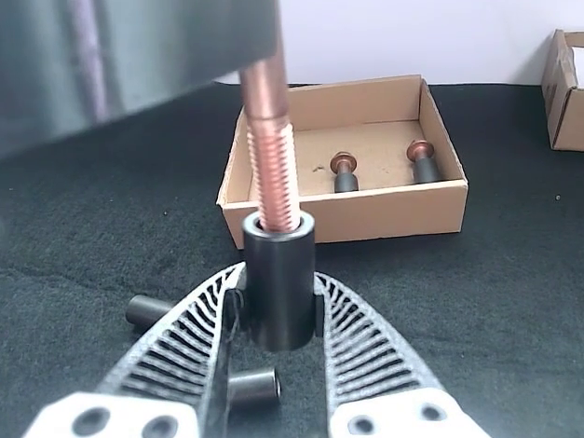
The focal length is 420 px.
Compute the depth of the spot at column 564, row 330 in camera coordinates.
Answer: Its depth is about 222 mm.
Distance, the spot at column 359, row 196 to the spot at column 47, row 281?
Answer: About 242 mm.
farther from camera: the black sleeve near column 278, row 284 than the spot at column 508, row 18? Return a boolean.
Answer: false
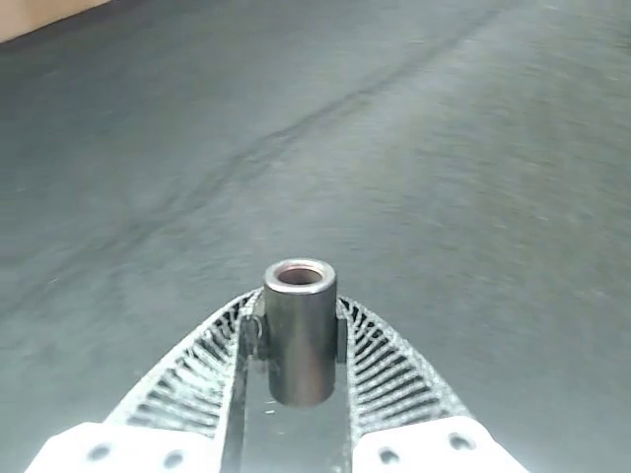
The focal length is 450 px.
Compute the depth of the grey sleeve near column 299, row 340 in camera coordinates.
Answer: Its depth is about 121 mm.
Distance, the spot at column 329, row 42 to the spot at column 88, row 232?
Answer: About 179 mm.
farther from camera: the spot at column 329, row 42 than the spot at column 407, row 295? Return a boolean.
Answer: true
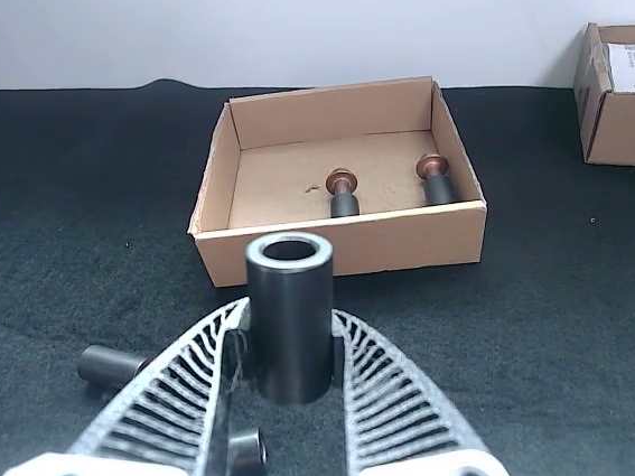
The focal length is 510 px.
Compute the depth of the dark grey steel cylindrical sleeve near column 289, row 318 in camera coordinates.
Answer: Its depth is about 117 mm.
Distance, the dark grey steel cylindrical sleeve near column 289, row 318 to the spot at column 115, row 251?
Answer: About 267 mm.
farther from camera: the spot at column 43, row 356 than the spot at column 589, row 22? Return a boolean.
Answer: false
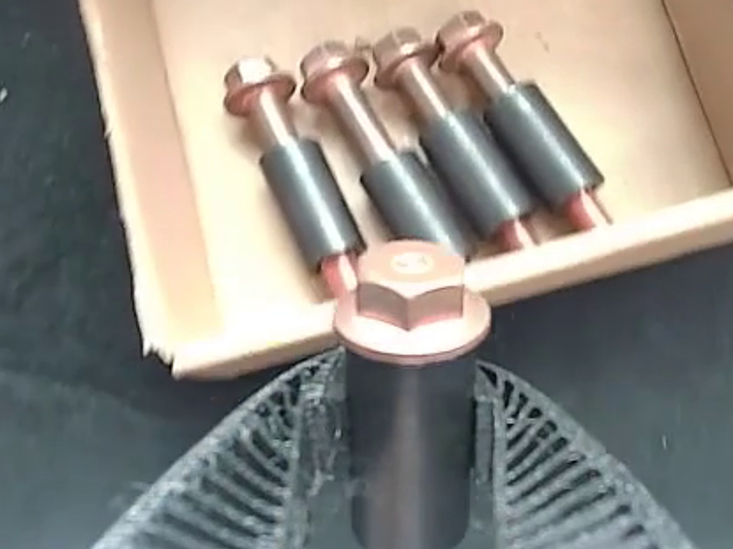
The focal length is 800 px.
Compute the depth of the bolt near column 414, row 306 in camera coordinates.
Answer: Its depth is about 111 mm.
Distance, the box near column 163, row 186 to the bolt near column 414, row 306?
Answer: About 130 mm.
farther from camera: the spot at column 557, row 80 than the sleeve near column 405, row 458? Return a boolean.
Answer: true
